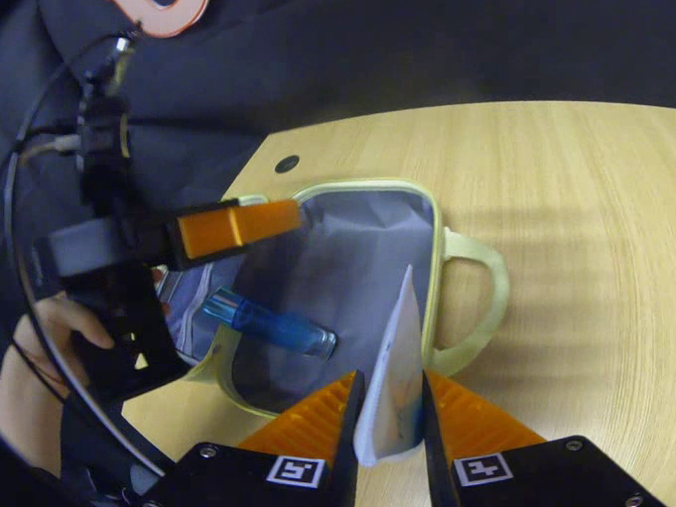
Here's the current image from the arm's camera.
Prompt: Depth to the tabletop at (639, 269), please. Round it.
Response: 23 cm or so.

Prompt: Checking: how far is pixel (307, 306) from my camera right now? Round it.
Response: Roughly 39 cm from the viewpoint.

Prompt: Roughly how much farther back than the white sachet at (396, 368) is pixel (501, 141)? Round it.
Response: Roughly 31 cm.

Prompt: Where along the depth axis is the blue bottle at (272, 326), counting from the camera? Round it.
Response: 33 cm, roughly.

